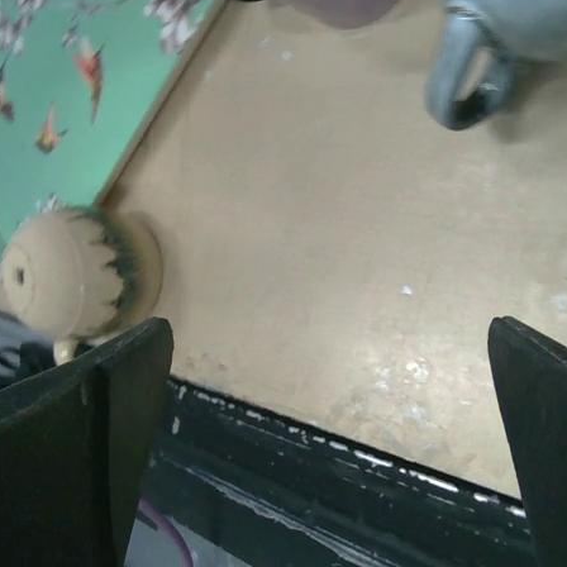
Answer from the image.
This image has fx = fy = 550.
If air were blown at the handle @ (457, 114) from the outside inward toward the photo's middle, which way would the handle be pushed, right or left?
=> Left.
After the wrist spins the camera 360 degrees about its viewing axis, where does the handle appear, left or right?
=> Right.
